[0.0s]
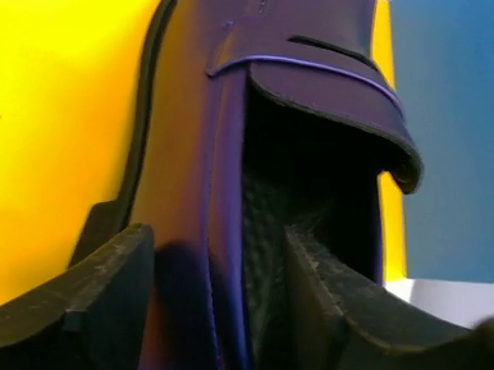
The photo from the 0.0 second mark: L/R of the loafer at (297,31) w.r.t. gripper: right
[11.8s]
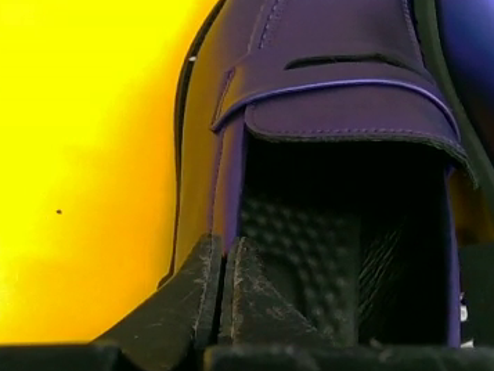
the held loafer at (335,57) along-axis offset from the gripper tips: 7.6 cm
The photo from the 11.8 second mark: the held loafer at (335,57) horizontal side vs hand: right
